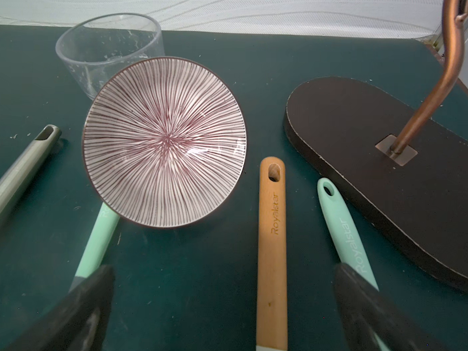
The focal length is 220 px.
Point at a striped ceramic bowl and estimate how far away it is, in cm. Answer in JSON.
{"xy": [165, 142], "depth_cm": 17.7}
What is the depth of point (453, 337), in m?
0.136
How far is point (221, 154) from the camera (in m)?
0.180
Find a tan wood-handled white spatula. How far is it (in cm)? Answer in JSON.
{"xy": [273, 232], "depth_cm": 16.3}
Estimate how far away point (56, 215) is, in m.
0.192
